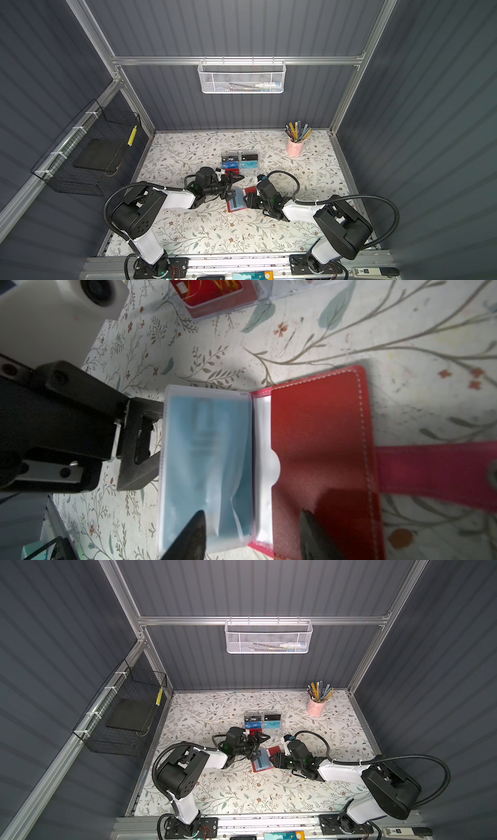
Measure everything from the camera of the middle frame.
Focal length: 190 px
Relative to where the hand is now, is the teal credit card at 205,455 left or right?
left
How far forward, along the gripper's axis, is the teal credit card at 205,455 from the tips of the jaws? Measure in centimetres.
3.4
